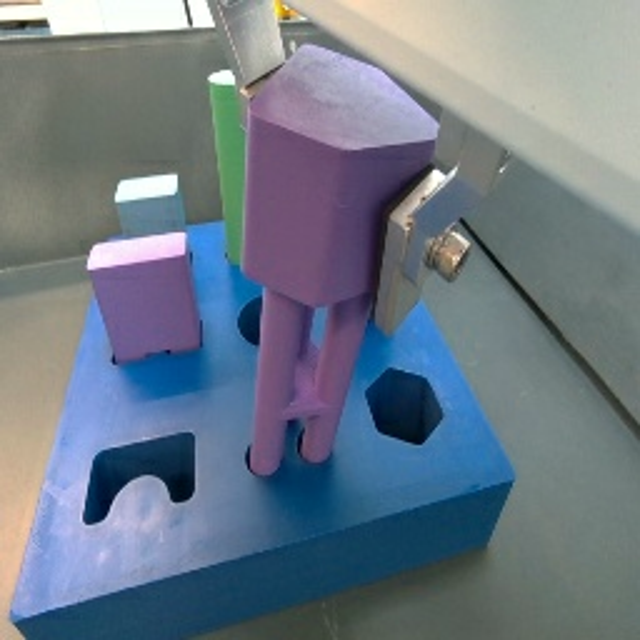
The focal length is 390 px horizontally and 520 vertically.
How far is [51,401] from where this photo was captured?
284 millimetres

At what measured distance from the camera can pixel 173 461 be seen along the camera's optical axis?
0.21 metres

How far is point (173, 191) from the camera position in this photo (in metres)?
0.27

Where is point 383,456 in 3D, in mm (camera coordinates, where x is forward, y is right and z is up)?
(200, 36, -52)

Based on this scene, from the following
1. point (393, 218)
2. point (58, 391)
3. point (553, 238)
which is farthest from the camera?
point (553, 238)

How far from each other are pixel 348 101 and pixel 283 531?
0.448ft

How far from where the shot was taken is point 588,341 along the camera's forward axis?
0.31 m

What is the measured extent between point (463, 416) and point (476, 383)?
0.09m

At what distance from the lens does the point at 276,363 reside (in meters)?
0.15

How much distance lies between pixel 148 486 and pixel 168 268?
8.7 centimetres

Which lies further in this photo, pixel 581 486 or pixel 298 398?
pixel 581 486

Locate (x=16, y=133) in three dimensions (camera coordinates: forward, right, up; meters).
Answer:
(0.354, -0.272, 0.128)

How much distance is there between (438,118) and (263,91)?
1.260 ft

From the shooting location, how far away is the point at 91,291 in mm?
365

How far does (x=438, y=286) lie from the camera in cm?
37.3

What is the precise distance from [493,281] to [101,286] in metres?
0.34

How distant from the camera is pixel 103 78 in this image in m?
0.36

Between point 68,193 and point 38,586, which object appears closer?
point 38,586

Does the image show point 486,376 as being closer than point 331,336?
No

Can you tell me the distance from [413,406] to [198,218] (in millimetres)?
282

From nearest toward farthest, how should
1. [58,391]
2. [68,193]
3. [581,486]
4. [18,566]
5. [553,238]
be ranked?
[18,566]
[581,486]
[58,391]
[553,238]
[68,193]

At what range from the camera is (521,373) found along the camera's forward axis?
305mm

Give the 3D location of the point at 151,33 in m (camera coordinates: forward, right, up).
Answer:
(0.358, -0.150, 0.199)
